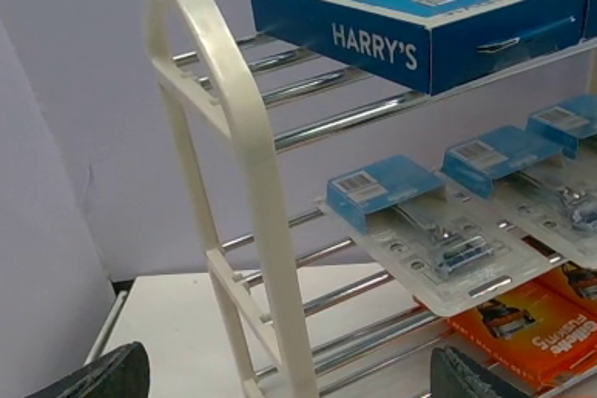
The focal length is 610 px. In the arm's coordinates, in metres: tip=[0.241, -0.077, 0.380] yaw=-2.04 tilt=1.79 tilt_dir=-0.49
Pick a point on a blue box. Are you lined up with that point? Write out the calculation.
Blue box: pixel (429, 23)
Spot straight below the gripper: below the image
Error right in the image ≈ 0.061 m
Error up in the image ≈ 0.198 m
Image right, in the arm's axes = (cos(yaw), sin(yaw)) = (cos(-2.04), sin(-2.04)) = (-0.452, -0.892)
Image up, in the arm's axes = (-sin(yaw), cos(yaw)) = (0.892, -0.452)
Move = error right × image right + error up × image up = 0.061 × (-0.452, -0.892) + 0.198 × (0.892, -0.452) = (0.149, -0.144) m
Target = tip + move = (0.241, -0.077) + (0.149, -0.144) = (0.390, -0.221) m
Distance to move = √(0.149² + (-0.144)²) = 0.207 m
Lined up (within 0.02 m)? 0.207 ≥ 0.02, so no
